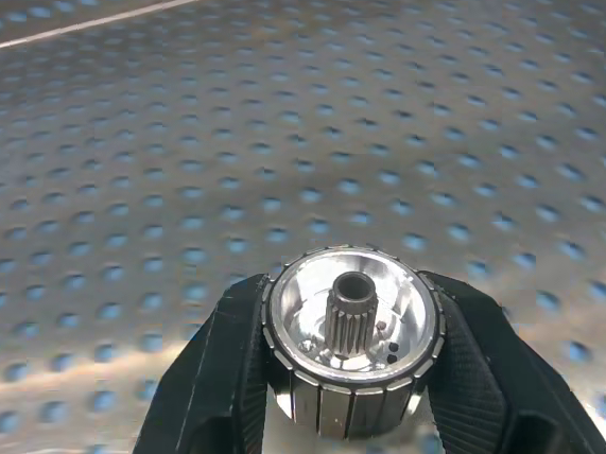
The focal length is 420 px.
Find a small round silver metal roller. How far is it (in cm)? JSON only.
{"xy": [353, 320], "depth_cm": 7.5}
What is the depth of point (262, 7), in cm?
25.9
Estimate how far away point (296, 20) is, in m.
0.248
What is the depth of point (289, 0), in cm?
26.0
